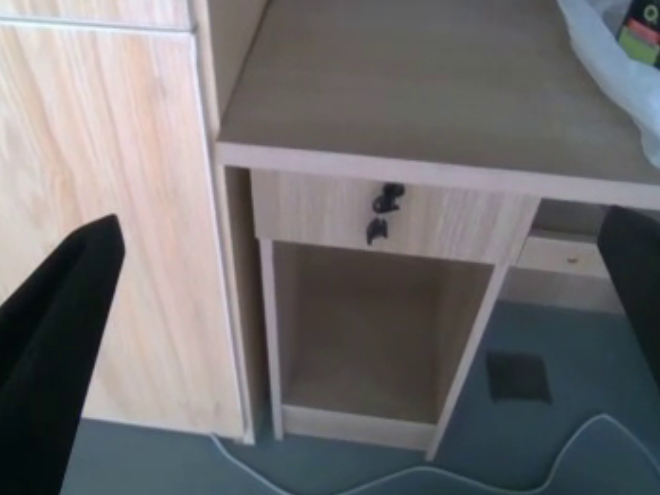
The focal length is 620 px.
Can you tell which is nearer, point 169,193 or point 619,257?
point 619,257

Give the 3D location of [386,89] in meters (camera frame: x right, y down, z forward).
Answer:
(0.057, -0.164, 0.656)

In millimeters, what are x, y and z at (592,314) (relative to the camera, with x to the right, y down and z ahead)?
(530, 139, 1287)

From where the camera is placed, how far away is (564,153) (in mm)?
607

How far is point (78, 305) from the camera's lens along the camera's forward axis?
103 millimetres

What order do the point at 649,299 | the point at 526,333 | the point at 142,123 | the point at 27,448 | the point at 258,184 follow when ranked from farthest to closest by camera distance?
the point at 526,333 > the point at 258,184 > the point at 142,123 > the point at 649,299 > the point at 27,448

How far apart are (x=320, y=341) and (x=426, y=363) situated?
187mm

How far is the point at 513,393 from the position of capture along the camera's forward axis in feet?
3.84

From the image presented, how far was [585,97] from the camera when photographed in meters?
0.67

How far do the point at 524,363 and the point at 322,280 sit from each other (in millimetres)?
425

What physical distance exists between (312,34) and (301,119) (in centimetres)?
15.4

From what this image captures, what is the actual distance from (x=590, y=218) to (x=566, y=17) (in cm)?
21.8

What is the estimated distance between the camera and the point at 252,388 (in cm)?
93.7

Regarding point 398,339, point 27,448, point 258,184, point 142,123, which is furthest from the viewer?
point 398,339

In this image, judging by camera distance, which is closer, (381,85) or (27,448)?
(27,448)

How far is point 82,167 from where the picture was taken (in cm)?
61.9

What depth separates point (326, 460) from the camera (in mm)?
1072

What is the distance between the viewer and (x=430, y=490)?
1052mm

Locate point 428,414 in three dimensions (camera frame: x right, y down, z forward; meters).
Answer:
(0.157, 0.276, 1.017)

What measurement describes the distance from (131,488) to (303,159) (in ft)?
2.35

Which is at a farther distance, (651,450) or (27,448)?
(651,450)

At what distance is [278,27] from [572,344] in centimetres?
86.9

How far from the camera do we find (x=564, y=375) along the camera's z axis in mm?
1200
